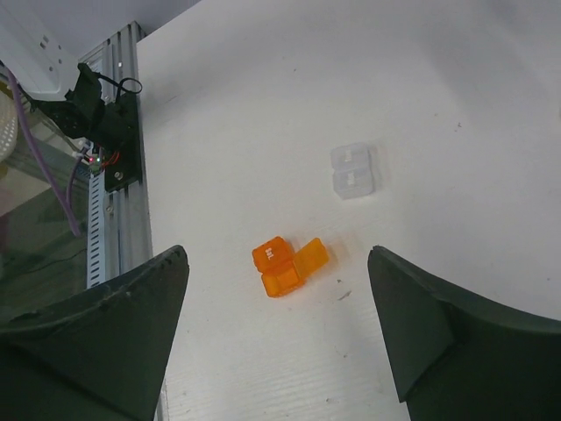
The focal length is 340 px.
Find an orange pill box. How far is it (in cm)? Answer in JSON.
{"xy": [285, 269], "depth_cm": 35.9}
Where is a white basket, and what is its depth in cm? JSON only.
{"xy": [9, 117], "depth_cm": 74.1}
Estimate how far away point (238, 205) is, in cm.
44.0
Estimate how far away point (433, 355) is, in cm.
8.8
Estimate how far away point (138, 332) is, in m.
0.098
